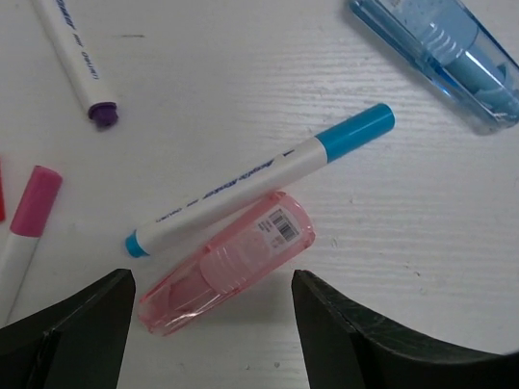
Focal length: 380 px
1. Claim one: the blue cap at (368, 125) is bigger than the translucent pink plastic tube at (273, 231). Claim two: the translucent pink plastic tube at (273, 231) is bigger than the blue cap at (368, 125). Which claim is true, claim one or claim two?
claim two
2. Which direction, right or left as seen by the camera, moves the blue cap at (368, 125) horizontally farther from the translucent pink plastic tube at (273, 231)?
right
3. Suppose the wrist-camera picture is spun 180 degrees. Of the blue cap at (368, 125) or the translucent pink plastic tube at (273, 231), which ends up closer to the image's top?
the translucent pink plastic tube
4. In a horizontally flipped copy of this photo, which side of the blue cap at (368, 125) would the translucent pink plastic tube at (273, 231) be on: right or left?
right
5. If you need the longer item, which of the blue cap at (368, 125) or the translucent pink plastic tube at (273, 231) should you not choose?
the blue cap
